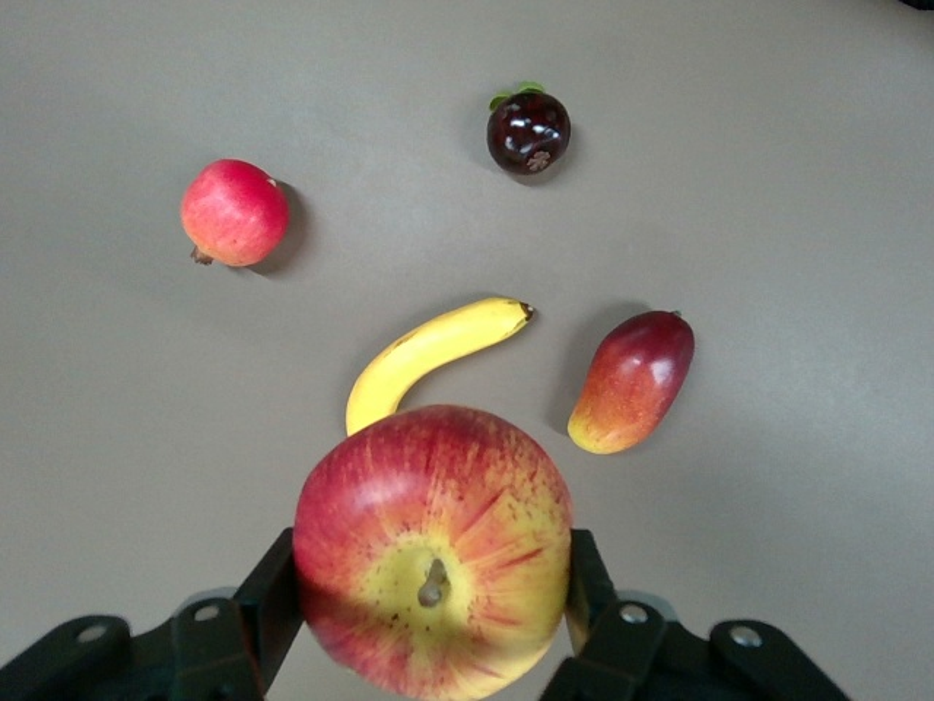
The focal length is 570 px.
### To reach the apple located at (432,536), which vertical direction in the picture must the dark red fruit located at (530,124) travel?
down

### When the apple is moved over to the dark red fruit located at (530,124), does it end up farther from the camera or closer to it?
farther

### If the banana stays put, does the apple need a nudge closer to the camera or farther from the camera to meet it?
farther

### For grasp planning: is the width of the dark red fruit located at (530,124) more than 0.09 meters? (yes/no)
no

### Against the banana, is the apple down or up in the picture?
down

